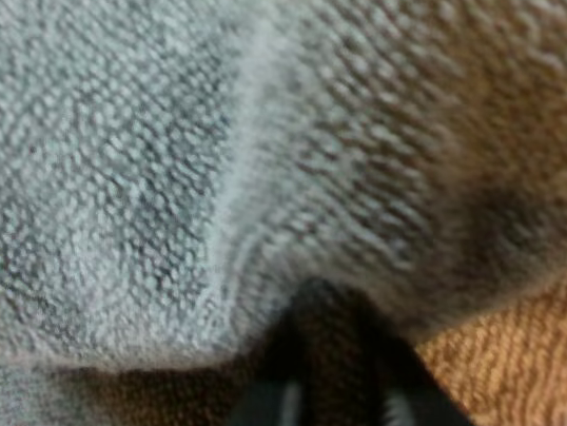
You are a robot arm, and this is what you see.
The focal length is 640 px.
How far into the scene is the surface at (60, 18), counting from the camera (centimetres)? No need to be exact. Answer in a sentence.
The surface at (60, 18) is at a depth of 11 centimetres.

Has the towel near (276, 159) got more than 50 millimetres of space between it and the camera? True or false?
True

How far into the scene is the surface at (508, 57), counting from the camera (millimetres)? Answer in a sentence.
Relative to the camera, the surface at (508, 57) sits at a depth of 96 millimetres.

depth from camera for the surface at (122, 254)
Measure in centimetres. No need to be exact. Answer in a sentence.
The camera sees the surface at (122, 254) at a depth of 12 centimetres.

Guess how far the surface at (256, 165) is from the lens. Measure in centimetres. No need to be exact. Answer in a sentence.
From the lens, the surface at (256, 165) is about 11 centimetres away.

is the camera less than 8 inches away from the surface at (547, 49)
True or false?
True

